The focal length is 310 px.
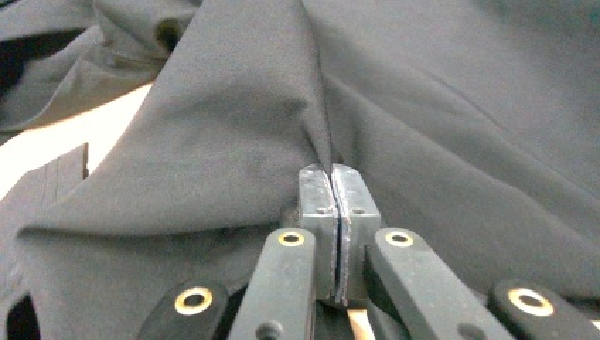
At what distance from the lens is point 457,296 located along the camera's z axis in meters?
0.053

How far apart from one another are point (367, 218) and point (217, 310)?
0.135 ft

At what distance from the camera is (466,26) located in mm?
180

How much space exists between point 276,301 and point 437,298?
2.8cm

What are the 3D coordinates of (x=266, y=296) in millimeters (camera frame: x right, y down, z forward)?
(-6, 22, 54)

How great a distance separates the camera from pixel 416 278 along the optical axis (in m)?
0.058

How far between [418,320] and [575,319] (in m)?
0.024

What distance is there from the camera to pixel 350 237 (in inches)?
3.05

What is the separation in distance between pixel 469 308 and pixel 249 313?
0.036 m

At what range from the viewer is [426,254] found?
0.065 metres

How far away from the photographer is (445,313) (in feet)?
0.163

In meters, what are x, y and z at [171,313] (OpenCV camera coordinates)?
(-0.021, 0.024, 0.051)

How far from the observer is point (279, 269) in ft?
0.200

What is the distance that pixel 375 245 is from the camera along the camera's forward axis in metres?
0.070

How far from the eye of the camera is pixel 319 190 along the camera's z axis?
0.091 m

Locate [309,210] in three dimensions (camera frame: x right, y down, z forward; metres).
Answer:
(0.003, 0.011, 0.080)
